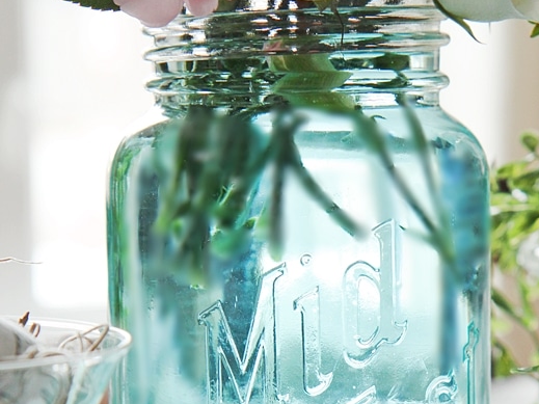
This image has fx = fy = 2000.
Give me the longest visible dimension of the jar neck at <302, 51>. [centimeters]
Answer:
7.9cm
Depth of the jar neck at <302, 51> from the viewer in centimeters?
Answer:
52.0cm
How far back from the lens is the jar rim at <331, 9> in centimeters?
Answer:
51.7cm
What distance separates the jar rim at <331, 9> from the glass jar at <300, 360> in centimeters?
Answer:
9.3cm
